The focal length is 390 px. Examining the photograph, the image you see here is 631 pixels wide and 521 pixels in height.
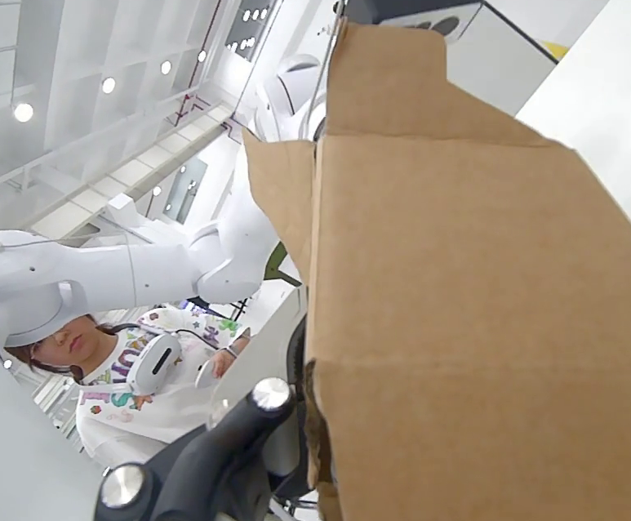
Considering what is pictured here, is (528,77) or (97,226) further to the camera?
(97,226)

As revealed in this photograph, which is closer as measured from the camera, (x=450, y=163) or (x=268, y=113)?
(x=450, y=163)

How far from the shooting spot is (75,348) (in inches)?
34.64

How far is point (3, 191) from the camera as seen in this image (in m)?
4.73

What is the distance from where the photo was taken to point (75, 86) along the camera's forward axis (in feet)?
16.32

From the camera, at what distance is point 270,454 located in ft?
0.25

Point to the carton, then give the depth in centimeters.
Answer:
(514,377), 6.5 centimeters

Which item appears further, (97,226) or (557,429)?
(97,226)

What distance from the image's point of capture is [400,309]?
73 mm

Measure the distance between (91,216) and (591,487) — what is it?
622.4 centimetres

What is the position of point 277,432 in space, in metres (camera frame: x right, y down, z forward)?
(-0.008, 0.035, 0.079)

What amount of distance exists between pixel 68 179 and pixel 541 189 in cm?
649.2

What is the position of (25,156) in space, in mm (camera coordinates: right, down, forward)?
(-3585, -1297, 4889)

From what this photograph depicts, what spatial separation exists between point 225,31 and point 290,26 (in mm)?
1402

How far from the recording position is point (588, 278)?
0.252 ft

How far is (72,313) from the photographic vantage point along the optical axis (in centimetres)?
53.0

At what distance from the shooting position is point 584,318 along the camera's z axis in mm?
71

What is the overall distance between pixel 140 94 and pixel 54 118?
1.46m
